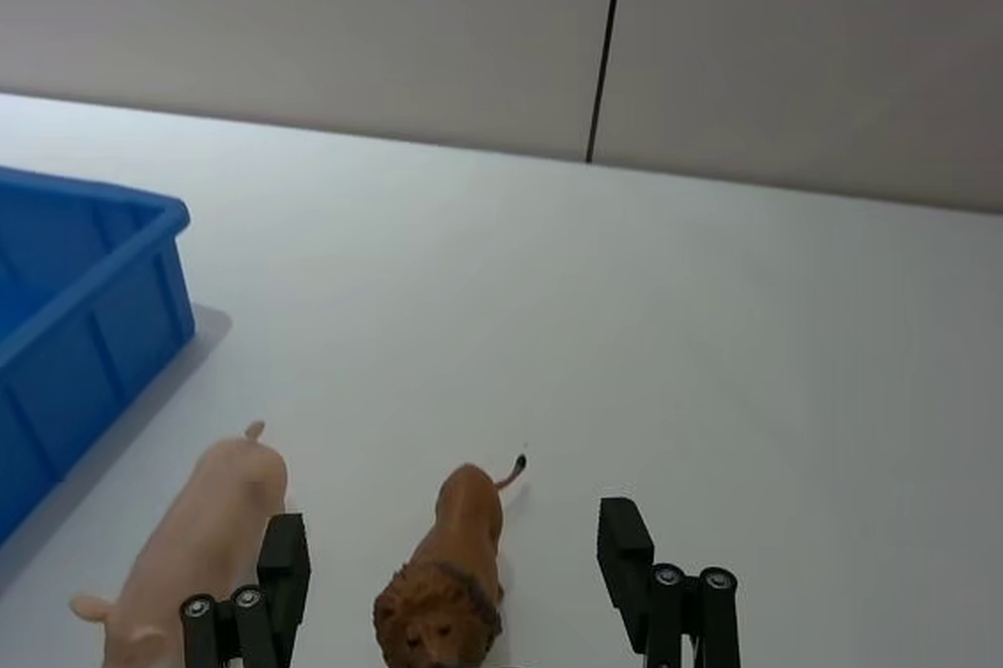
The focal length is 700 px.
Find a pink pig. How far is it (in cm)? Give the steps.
Pixel: (206, 541)
Edge pixels: (105, 648), (279, 455)
Apparent size = sqrt((279 - 105)^2 + (648 - 455)^2) = 260 px
Physical size ≈ 7.9 cm
Depth = focal length * physical size / apparent size = 700 * 7.9 / 260 = 21.3 cm
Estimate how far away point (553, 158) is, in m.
0.54
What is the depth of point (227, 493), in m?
0.23
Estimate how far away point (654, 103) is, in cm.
49.1
